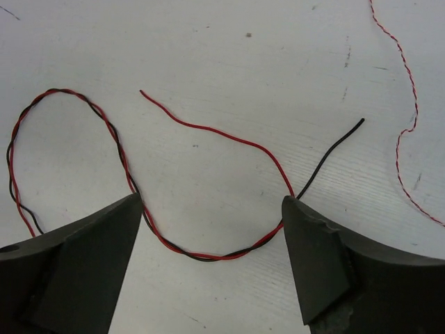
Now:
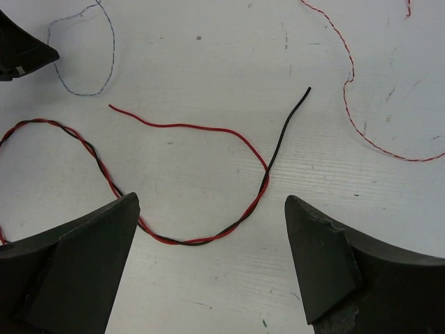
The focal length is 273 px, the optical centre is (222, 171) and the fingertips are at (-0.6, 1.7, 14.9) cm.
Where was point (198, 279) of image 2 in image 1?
[197, 294]
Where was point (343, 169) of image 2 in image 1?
[381, 221]
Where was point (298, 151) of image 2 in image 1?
[333, 188]
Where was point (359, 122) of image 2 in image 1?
[408, 178]
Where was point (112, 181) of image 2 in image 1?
[130, 171]
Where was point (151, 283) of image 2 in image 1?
[150, 285]
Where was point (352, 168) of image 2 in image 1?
[391, 222]
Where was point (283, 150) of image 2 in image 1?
[317, 183]
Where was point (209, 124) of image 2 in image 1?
[241, 135]
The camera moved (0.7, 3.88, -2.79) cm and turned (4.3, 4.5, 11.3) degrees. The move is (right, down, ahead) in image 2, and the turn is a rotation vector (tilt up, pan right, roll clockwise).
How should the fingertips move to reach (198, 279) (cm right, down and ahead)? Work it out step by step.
Match in image 1: (197, 294)
Lens distortion: small
Without the rotation = (197, 294) rotated by (-4.3, -4.5, -11.3) degrees = (202, 325)
Parallax in y = 325 − 279 = 46 px
Pixels from centre = 325 − 171 = 154 px
Depth = (focal length × move down − pixels from centre × move ahead) / parallax = (273 × 3.88 − 154 × (-2.79)) / 46 = (1059.24 − (-429.66)) / 46 = 1488.9 / 46 = 32.4 cm
Right of the camera = (x − centre x) × depth / focal length = (198 − 222) × 32.4 / 273 = -2.8 cm
Down from the camera = (y − centre y) × depth / focal length = (279 − 171) × 32.4 / 273 = 12.8 cm
Offset = (right, down, depth) − fingertips = (-2.8, 12.8, 32.4) − (-0.6, 1.7, 14.9) = (-2.2, 11.1, 17.5) cm
Is that point where the fingertips would close? no
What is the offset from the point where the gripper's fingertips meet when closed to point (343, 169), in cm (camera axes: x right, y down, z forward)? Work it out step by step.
Match in image 1: (381, 221)
Lens distortion: small
Without the rotation = (381, 221) rotated by (-4.3, -4.5, -11.3) degrees = (364, 210)
Parallax in y = 210 − 169 = 41 px
Pixels from centre = 210 − 171 = 39 px
Depth = (focal length × move down − pixels from centre × move ahead) / parallax = (273 × 3.88 − 39 × (-2.79)) / 41 = (1059.24 − (-108.81)) / 41 = 1168.05 / 41 = 28.5 cm
Right of the camera = (x − centre x) × depth / focal length = (343 − 222) × 28.5 / 273 = 12.6 cm
Down from the camera = (y − centre y) × depth / focal length = (169 − 171) × 28.5 / 273 = -0.2 cm
Offset = (right, down, depth) − fingertips = (12.6, -0.2, 28.5) − (-0.6, 1.7, 14.9) = (13.2, -1.9, 13.6) cm
Is that point where the fingertips would close? no
